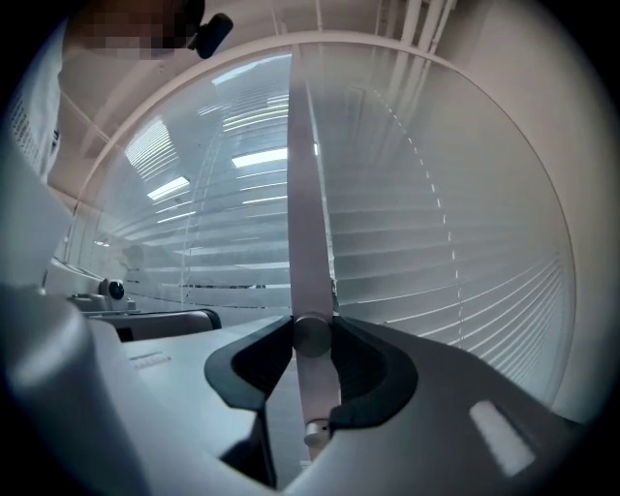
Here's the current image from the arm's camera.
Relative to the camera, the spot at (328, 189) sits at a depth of 177 mm.
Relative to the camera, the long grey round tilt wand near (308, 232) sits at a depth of 116 mm.
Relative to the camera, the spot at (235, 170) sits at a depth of 207 mm.
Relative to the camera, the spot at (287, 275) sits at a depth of 162 mm.
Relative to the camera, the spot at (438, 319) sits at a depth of 129 mm.
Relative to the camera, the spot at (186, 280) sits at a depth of 172 mm.
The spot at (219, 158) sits 222 mm from the camera.
